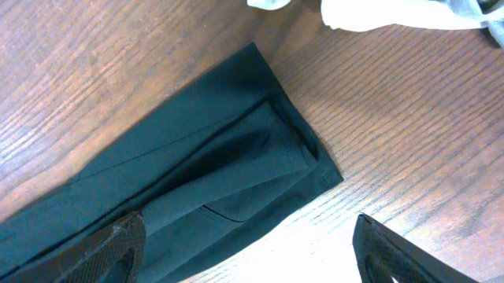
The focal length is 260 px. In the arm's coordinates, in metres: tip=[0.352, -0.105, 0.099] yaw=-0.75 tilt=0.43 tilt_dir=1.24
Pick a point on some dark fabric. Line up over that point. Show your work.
Dark fabric: pixel (221, 163)
Where the gripper would land: (276, 179)
Error right in the image ≈ -0.045 m
Error up in the image ≈ 0.011 m
Image right, in the arm's axes = (cos(yaw), sin(yaw)) = (cos(-0.75), sin(-0.75)) = (0.732, -0.682)
Image up, in the arm's axes = (-sin(yaw), cos(yaw)) = (0.682, 0.732)
Move = error right × image right + error up × image up = -0.045 × (0.732, -0.682) + 0.011 × (0.682, 0.732) = (-0.025, 0.039) m
New position = tip + move = (0.352, -0.105) + (-0.025, 0.039) = (0.327, -0.066) m
Length of the move = √((-0.025)² + 0.039²) = 0.046 m
Lined up before moving (within 0.02 m)? 0.046 ≥ 0.02, so no
